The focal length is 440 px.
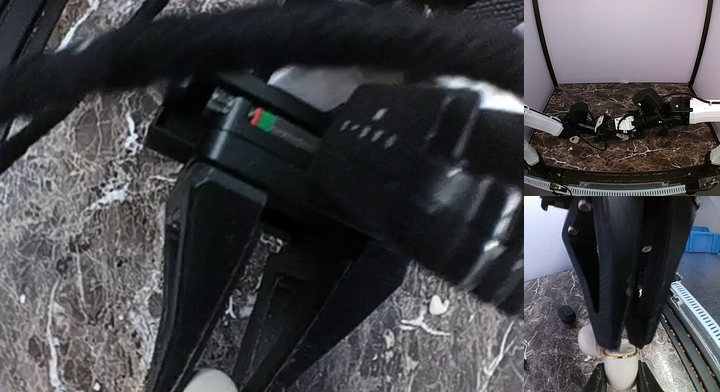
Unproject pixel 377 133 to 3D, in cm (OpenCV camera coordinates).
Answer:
(1.7, -0.9, 6.2)

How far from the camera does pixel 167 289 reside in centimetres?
12.0

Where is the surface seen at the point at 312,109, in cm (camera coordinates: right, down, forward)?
(1.4, -2.4, 12.0)

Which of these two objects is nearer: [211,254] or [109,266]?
[211,254]

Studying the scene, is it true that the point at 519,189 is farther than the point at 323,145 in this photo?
No

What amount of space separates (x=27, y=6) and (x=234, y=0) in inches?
7.27

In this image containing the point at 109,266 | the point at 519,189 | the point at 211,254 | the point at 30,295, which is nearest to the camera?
the point at 519,189

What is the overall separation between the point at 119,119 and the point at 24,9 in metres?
0.120

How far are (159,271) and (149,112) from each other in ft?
0.380

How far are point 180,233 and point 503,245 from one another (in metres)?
0.086

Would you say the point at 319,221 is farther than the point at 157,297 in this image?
No

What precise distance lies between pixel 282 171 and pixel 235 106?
0.021 meters

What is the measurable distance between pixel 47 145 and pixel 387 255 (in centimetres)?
23.8

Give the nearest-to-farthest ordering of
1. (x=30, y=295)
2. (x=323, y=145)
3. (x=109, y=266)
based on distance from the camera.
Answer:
(x=323, y=145)
(x=30, y=295)
(x=109, y=266)

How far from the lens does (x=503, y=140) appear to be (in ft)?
0.146

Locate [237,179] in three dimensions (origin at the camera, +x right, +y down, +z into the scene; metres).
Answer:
(-0.006, -0.004, 0.112)

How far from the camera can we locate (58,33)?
11.62 inches

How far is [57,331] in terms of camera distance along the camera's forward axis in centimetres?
24.5

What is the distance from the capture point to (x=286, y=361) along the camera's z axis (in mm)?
124

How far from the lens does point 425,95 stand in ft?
0.185

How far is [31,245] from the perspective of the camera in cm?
25.1

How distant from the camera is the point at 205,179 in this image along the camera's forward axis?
11.0 cm

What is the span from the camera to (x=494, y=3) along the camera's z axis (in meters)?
0.115
